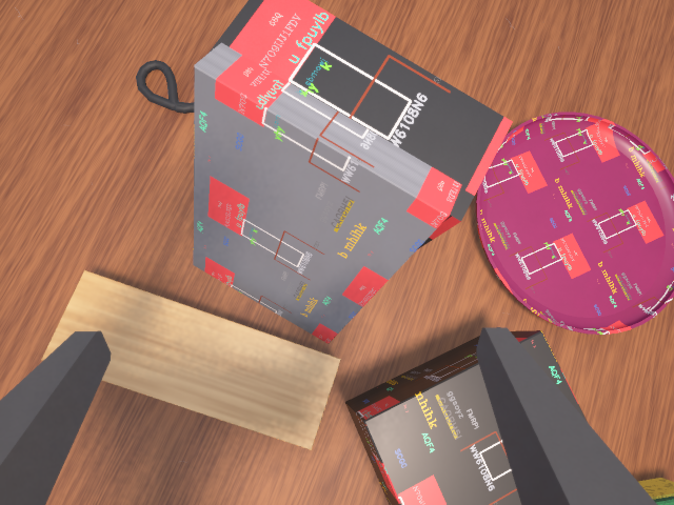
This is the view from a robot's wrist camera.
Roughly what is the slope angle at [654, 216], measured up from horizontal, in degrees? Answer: 0
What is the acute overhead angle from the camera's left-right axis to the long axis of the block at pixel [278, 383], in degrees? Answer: 19
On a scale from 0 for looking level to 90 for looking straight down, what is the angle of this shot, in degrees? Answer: 77
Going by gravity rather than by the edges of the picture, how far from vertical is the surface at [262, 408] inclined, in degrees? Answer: 90
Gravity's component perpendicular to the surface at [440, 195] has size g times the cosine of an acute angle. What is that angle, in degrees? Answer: 20
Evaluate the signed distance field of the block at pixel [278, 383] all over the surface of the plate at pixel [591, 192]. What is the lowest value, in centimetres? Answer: 12.6
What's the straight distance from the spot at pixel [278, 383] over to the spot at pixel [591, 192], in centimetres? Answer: 27.6
